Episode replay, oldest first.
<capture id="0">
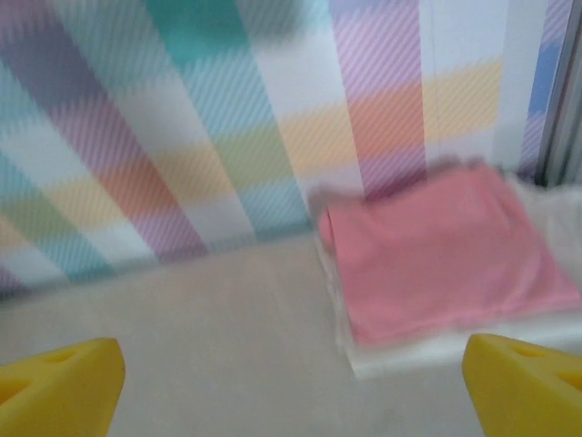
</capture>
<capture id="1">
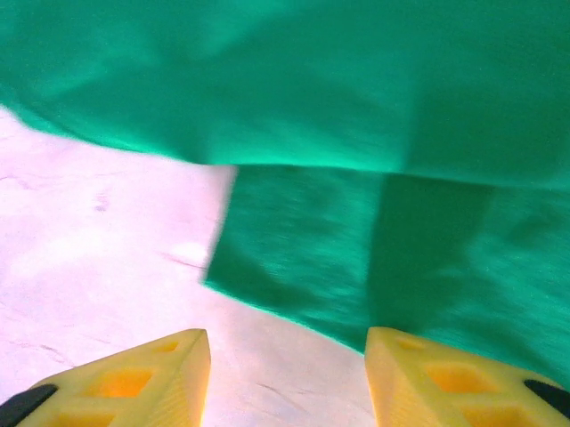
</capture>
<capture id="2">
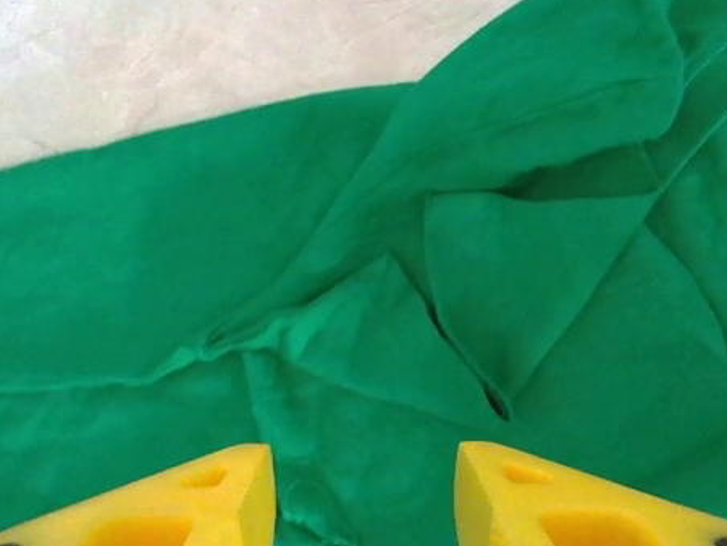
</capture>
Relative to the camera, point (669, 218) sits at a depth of 0.226 m.
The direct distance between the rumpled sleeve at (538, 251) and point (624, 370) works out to 0.052 m.
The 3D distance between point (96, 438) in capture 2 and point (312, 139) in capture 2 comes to 0.165 m.
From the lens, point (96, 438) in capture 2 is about 0.286 m away.
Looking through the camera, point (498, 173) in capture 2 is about 0.235 m away.
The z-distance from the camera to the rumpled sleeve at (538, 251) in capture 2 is 0.239 m.
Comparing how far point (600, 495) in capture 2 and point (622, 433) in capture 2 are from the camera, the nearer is point (600, 495) in capture 2.
